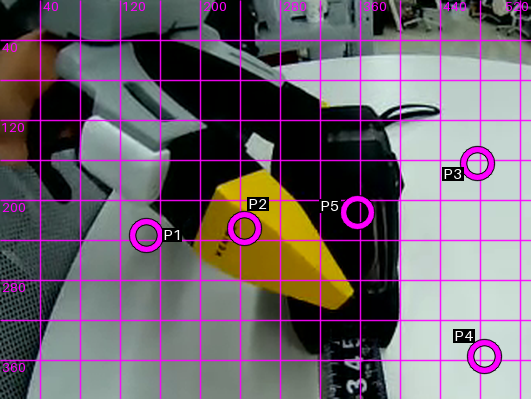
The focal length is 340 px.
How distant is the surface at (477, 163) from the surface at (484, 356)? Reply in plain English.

They're about 155 mm apart.

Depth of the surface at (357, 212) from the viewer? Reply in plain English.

Approximately 107 mm.

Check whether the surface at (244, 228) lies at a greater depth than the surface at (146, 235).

No.

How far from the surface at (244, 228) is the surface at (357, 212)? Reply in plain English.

Just about 38 mm.

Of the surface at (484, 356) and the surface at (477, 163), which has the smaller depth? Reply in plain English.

The surface at (484, 356), it seems.

